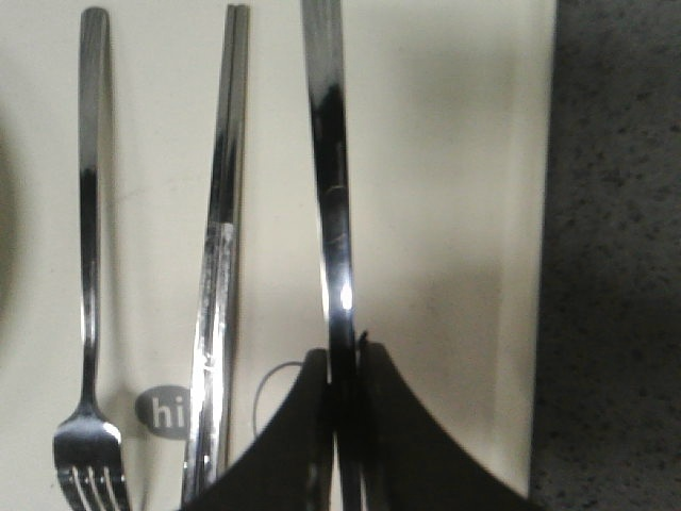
What's the z-distance of the spot at pixel <62, 338> from the camera?
(1) 188 millimeters (2) 314 millimeters (3) 67 millimeters (4) 112 millimeters

(1) 188 millimeters

At what distance from the camera does the spot at pixel <616, 129> appear?
(1) 273 millimeters (2) 448 millimeters (3) 166 millimeters

(3) 166 millimeters

Depth to the spot at pixel <414, 116>, please.
(1) 107 millimeters (2) 280 millimeters (3) 453 millimeters (4) 173 millimeters

(4) 173 millimeters

How distant is the spot at pixel <616, 129> from the spot at pixel <414, 116>?
(1) 63 millimeters (2) 102 millimeters (3) 164 millimeters

(1) 63 millimeters

i need the depth for the spot at pixel <29, 18>
(1) 31 millimeters (2) 104 millimeters (3) 191 millimeters (4) 57 millimeters

(3) 191 millimeters

Distance from the spot at pixel <29, 18> to the spot at pixel <57, 40>?

15 millimeters

Report the depth value at the spot at pixel <208, 355>.
(1) 179 millimeters (2) 124 millimeters (3) 261 millimeters

(1) 179 millimeters

How far is the spot at pixel <160, 184> from where the picture was taken?
(1) 184 millimeters (2) 328 millimeters (3) 103 millimeters (4) 586 millimeters

(1) 184 millimeters

